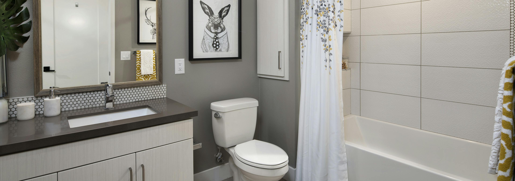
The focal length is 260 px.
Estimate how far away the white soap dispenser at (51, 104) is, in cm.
148.0
